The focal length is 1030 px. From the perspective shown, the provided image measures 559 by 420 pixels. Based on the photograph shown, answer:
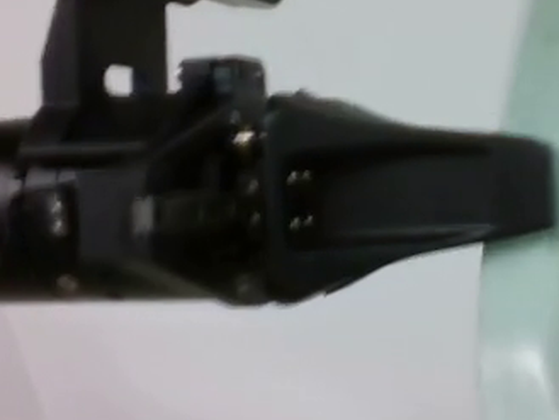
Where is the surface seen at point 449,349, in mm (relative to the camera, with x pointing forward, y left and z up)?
(757, -125, -103)

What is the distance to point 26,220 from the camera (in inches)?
9.76

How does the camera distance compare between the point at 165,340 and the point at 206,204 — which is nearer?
the point at 206,204

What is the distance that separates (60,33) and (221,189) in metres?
0.057

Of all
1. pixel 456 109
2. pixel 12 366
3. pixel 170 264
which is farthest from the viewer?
pixel 12 366

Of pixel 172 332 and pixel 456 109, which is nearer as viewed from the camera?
pixel 456 109

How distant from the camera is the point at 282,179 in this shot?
0.770 feet

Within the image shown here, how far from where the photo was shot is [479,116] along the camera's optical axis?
2.057 feet

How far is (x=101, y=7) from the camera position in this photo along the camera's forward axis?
257mm

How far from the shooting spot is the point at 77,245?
24.2 cm

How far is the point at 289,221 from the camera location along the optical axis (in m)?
0.237

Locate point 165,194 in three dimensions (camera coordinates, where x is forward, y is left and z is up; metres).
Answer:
(0.231, 0.025, 0.003)

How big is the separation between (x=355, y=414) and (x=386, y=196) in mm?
634

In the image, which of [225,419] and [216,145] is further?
[225,419]

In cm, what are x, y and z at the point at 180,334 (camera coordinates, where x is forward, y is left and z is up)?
(97.2, 9.0, -11.4)

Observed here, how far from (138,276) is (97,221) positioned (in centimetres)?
1.5

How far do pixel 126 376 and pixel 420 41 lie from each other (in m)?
0.551

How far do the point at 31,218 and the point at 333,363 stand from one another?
62.1cm

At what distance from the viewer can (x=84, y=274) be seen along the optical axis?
245 mm

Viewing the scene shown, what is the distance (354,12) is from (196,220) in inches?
17.95

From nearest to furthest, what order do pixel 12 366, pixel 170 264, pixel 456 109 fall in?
pixel 170 264 < pixel 456 109 < pixel 12 366

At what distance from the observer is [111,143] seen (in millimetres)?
237

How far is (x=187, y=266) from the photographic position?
0.233 m
